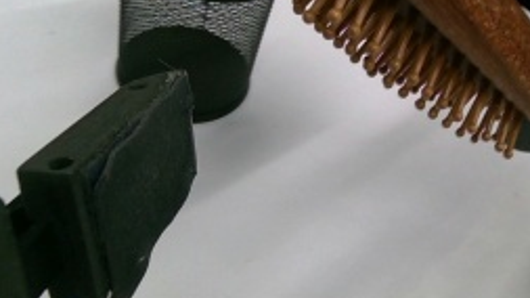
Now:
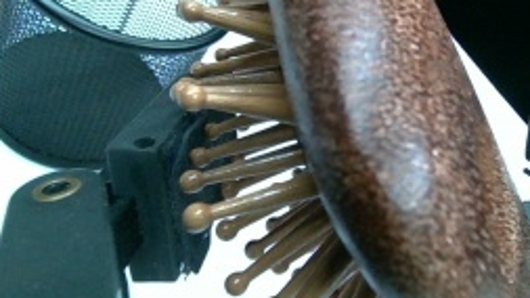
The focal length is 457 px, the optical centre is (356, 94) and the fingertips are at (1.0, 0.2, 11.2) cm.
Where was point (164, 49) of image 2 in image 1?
out of view
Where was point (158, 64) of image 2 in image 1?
[242, 10]
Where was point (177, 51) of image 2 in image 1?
out of view
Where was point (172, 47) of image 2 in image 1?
out of view
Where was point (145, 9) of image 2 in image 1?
out of view
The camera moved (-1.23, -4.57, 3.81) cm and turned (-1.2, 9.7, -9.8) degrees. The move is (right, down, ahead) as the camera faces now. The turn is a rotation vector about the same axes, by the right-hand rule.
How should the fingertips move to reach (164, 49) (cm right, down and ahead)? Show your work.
Same point in image 1: out of view, so can't triangulate
Estimated depth ≈ 16.4 cm
Right of the camera = (x - centre x) · depth / focal length = (164 - 356) · 16.4 / 457 = -6.9 cm
Down from the camera = (y - centre y) · depth / focal length = (49 - 94) · 16.4 / 457 = -1.6 cm
Offset = (right, down, depth) - fingertips = (-6.9, -1.6, 16.4) - (1.0, 0.2, 11.2) = (-7.9, -1.8, 5.2) cm
Would the fingertips close on that exact spot? no
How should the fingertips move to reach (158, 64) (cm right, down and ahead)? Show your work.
Same point in image 1: (242, 10)
Lens distortion: small
Without the rotation = (242, 10) rotated by (1.2, -9.7, 9.8) degrees = (173, -31)
Parallax in y = -31 - 64 = -95 px
Pixels from centre = -31 - 94 = -125 px
Depth = (focal length · move down - pixels from centre · move ahead) / parallax = (457 · (-4.57) - (-125) · 3.81) / (-95) = (-2088.49 - (-476.25)) / (-95) = -1612.24 / (-95) = 17.0 cm
Right of the camera = (x - centre x) · depth / focal length = (158 - 356) · 17.0 / 457 = -7.4 cm
Down from the camera = (y - centre y) · depth / focal length = (64 - 94) · 17.0 / 457 = -1.1 cm
Offset = (right, down, depth) - fingertips = (-7.4, -1.1, 17.0) - (1.0, 0.2, 11.2) = (-8.4, -1.3, 5.8) cm
Would the fingertips close on that exact spot? no
